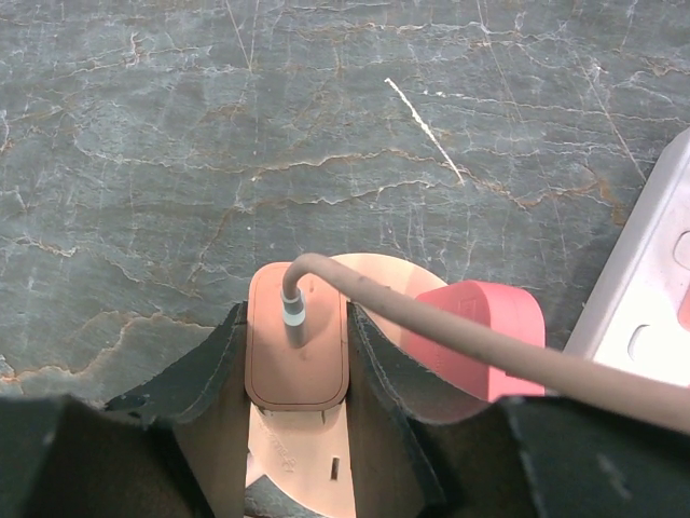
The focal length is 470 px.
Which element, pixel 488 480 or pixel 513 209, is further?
pixel 513 209

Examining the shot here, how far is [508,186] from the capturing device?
0.228 metres

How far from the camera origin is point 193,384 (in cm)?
8.1

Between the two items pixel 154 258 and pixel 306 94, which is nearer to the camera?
pixel 154 258

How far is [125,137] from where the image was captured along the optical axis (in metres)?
0.243

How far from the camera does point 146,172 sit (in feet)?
0.777

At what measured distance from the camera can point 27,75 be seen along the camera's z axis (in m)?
0.256

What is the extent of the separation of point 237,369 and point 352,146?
162 millimetres

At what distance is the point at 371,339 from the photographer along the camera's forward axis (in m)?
0.110

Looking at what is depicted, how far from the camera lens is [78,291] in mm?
221

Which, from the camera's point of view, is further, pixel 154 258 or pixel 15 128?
pixel 15 128

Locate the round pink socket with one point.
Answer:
[380, 272]

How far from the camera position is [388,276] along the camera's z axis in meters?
0.188

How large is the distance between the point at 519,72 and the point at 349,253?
0.418 feet

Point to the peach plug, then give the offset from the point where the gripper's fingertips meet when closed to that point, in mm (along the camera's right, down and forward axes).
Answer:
[295, 343], offset (1, 5, -27)

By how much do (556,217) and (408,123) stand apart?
0.274 feet

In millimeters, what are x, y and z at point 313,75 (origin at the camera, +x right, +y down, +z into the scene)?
(-17, -98, 248)

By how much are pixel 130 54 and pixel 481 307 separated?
243 mm

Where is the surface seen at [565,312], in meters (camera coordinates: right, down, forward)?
(0.096, 0.023, 0.212)
